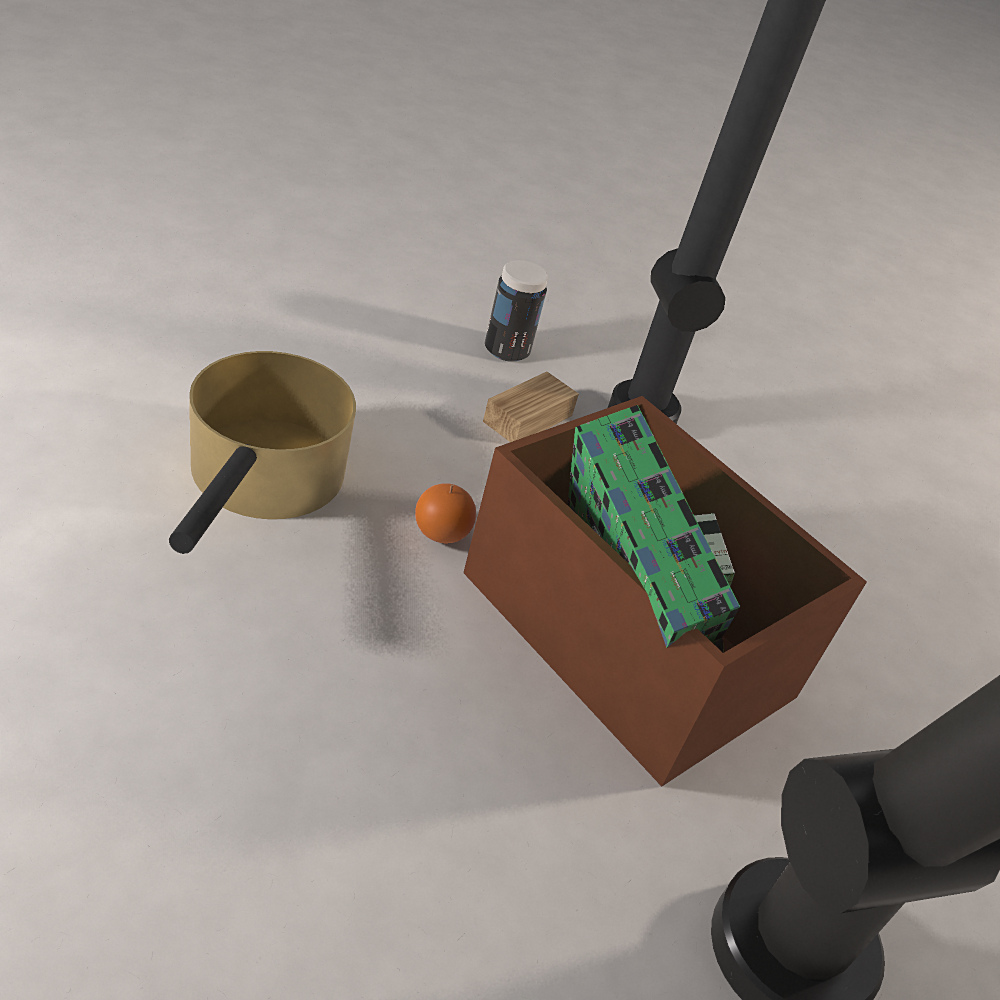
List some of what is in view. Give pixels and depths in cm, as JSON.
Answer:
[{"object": "block", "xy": [530, 407], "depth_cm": 131.4}, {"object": "pot", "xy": [269, 419], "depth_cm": 124.8}]

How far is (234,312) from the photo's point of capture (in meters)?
1.400

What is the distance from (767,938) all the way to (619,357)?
851 mm

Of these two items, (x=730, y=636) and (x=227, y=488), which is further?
(x=730, y=636)

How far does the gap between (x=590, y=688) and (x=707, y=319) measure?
48.2 cm

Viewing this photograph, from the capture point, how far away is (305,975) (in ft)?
2.606

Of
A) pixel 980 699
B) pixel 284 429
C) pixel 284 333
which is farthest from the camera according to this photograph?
pixel 284 333

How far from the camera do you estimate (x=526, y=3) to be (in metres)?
2.587

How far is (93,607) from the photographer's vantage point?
3.295 feet

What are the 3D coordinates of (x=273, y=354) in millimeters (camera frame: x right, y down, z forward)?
(-248, -159, 1192)

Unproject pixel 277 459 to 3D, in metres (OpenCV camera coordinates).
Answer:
(-0.220, -0.040, 1.079)

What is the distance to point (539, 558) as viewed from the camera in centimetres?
102.1

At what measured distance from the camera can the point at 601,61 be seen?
2.389 metres

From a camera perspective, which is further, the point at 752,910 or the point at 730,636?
the point at 730,636

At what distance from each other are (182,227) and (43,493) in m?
0.572

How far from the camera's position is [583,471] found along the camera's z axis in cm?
98.8

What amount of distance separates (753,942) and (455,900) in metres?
0.234

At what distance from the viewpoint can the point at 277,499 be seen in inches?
43.99
